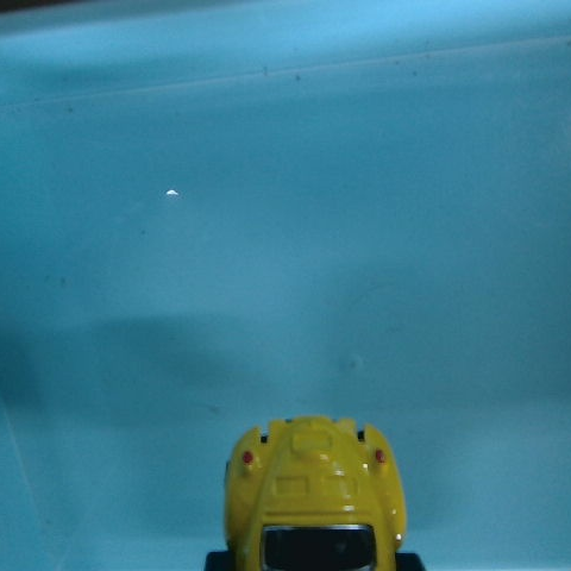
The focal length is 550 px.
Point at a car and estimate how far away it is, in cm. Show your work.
Pixel: (314, 490)
Edge pixels: (225, 493), (402, 493)
Span in pixels = 402 - 225 = 177 px
Physical span: about 4.5 cm
Depth = focal length * physical span / span in pixels = 550 * 4.5 / 177 = 14.0 cm
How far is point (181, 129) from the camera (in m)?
0.192
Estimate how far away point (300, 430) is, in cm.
14.0
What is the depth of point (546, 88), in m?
0.178
